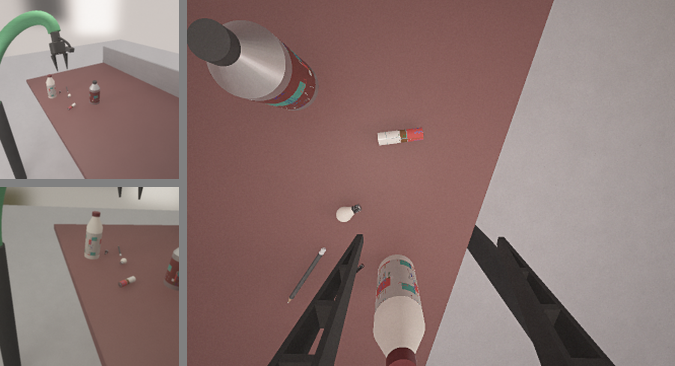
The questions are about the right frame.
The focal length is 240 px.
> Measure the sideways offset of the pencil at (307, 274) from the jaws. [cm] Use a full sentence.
The left/right displacement of the pencil at (307, 274) relative to the tool tip is 17.3 cm to the left.
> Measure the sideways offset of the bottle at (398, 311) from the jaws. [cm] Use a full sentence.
The left/right displacement of the bottle at (398, 311) relative to the tool tip is 2.6 cm to the left.
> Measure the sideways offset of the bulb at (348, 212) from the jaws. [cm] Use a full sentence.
The left/right displacement of the bulb at (348, 212) relative to the tool tip is 10.5 cm to the left.
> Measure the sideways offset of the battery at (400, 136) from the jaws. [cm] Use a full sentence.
The left/right displacement of the battery at (400, 136) relative to the tool tip is 2.9 cm to the left.
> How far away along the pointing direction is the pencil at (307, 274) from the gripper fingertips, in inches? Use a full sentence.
Along the tool axis, the pencil at (307, 274) sits beyond the tool tip by 6.6 in.
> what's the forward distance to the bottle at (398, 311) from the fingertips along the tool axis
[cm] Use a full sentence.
To be level with the bottle at (398, 311), the gripper must still advance 7.6 cm.
